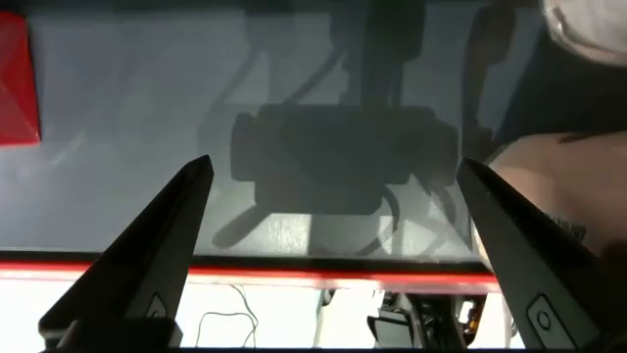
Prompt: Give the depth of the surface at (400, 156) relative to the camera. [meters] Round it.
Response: 0.17 m

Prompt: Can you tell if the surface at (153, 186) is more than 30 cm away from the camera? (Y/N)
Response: N

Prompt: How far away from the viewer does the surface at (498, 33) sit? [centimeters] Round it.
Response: 16 cm

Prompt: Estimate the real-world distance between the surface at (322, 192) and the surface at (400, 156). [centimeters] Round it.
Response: 4 cm

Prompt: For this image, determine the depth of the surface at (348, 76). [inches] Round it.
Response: 6 in

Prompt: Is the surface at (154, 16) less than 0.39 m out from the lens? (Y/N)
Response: Y

